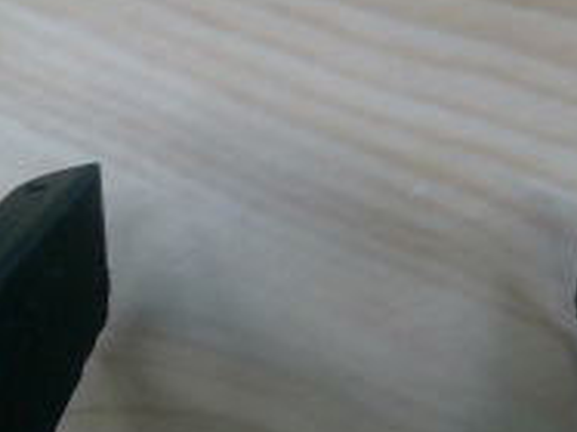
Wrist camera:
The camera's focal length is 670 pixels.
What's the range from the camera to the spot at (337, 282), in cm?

Looks like 11.2 cm.

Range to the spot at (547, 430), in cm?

Roughly 10.2 cm from the viewpoint.

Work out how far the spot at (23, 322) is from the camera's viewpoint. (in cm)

Depth: 7.1 cm.

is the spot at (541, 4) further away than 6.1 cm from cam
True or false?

true

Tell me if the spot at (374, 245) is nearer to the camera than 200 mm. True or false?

true

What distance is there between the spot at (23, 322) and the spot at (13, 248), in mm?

It's about 8 mm.

